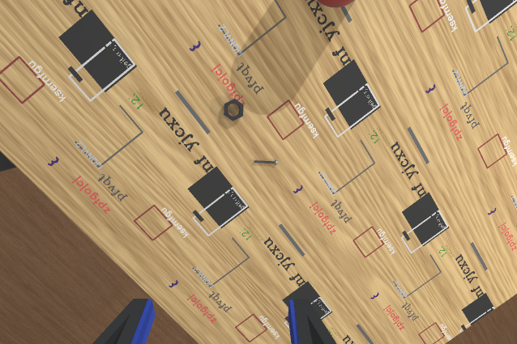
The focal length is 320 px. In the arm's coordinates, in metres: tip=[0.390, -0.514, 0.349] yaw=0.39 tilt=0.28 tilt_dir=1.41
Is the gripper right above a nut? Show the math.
Nut: at (240, 107)
Going straight down, the gripper lands at: (208, 166)
Offset right in the picture ≈ 0.035 m
Offset up in the picture ≈ 0.061 m
Picture right, in the arm's axes = (cos(yaw), sin(yaw)) = (cos(0.39), sin(0.39)) = (0.925, 0.380)
Picture up, in the arm's axes = (-sin(yaw), cos(yaw)) = (-0.380, 0.925)
Move = offset right · picture right + offset up · picture up = 0.035 · (0.925, 0.380) + 0.061 · (-0.380, 0.925) = (0.009, 0.070) m
New position = tip + move = (0.390, -0.514) + (0.009, 0.070) = (0.399, -0.444) m
Length of the move = √(0.009² + 0.070²) = 0.071 m
Lined up (within 0.02 m)? 0.071 ≥ 0.02, so no
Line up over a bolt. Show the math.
Bolt: at (267, 162)
Going straight down, the gripper lands at: (208, 166)
Offset right in the picture ≈ 0.064 m
Offset up in the picture ≈ 0.004 m
Picture right, in the arm's axes = (cos(yaw), sin(yaw)) = (cos(0.39), sin(0.39)) = (0.925, 0.380)
Picture up, in the arm's axes = (-sin(yaw), cos(yaw)) = (-0.380, 0.925)
Move = offset right · picture right + offset up · picture up = 0.064 · (0.925, 0.380) + 0.004 · (-0.380, 0.925) = (0.058, 0.028) m
New position = tip + move = (0.390, -0.514) + (0.058, 0.028) = (0.448, -0.486) m
Length of the move = √(0.058² + 0.028²) = 0.064 m
Already lined up (within 0.02 m)? 0.064 ≥ 0.02, so no
